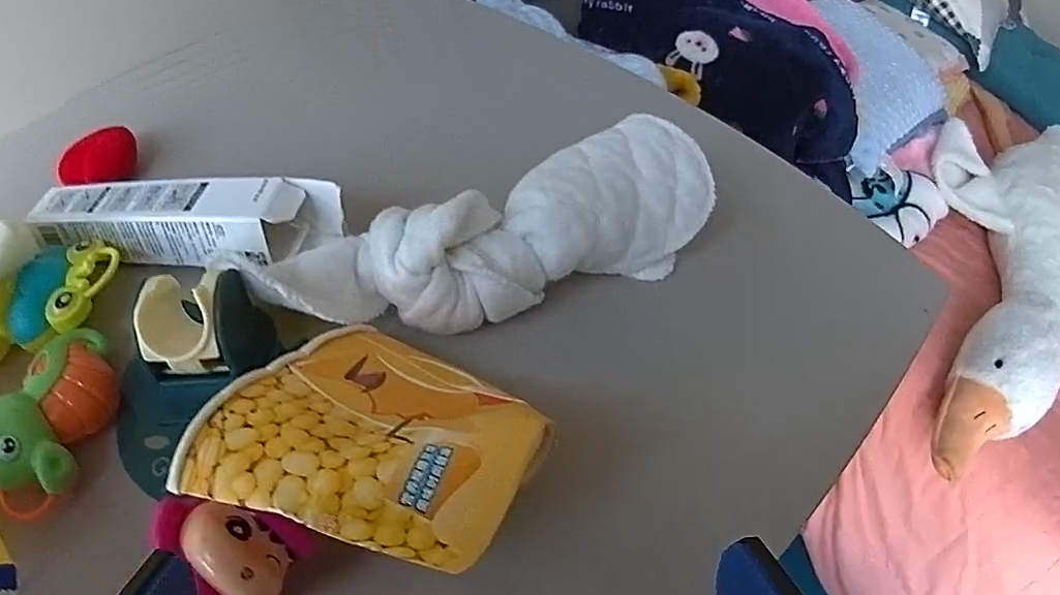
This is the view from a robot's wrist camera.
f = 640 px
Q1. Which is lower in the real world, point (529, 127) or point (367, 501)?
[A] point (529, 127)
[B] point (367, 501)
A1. [A] point (529, 127)

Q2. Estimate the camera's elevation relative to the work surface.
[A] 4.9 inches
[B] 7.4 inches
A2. [B] 7.4 inches

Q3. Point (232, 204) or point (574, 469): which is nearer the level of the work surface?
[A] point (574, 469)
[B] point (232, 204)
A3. [A] point (574, 469)

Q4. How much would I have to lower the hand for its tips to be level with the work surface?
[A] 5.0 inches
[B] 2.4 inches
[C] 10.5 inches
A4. [B] 2.4 inches

